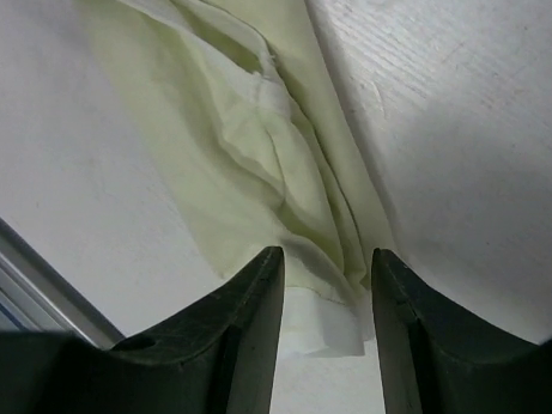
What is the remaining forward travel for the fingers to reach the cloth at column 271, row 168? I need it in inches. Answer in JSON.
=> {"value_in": 1.0}
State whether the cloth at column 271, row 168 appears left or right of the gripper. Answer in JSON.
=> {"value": "left"}
